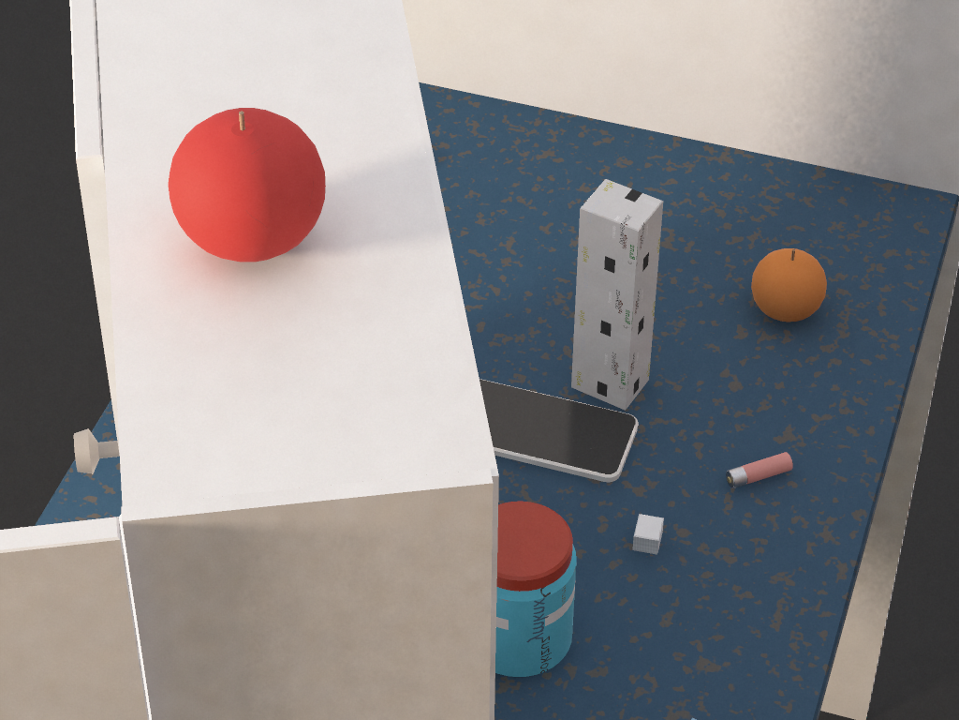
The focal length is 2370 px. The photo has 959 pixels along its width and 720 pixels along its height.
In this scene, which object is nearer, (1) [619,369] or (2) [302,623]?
(2) [302,623]

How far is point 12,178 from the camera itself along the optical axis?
10.420ft

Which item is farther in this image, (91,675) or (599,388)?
(599,388)

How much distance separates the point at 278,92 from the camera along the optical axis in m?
1.30

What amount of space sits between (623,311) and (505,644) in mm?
287

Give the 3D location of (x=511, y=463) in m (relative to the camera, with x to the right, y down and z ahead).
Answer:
(0.025, 0.079, 1.803)

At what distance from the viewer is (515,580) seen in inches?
62.33

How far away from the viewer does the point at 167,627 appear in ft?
3.72

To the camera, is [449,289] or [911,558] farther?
[911,558]

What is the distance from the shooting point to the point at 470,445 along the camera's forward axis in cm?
111.1

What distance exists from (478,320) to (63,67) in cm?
159.4

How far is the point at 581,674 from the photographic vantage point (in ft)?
5.45

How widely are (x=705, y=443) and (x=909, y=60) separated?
0.38m

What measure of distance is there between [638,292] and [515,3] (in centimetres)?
38.5

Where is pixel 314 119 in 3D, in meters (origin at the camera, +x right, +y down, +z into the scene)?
(-0.089, -0.130, 1.281)

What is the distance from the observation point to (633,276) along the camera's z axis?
5.717ft

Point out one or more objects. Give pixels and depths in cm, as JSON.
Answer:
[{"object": "battery", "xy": [759, 470], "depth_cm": 178.2}, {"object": "box", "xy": [615, 292], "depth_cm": 176.4}]

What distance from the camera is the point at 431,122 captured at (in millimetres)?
2091
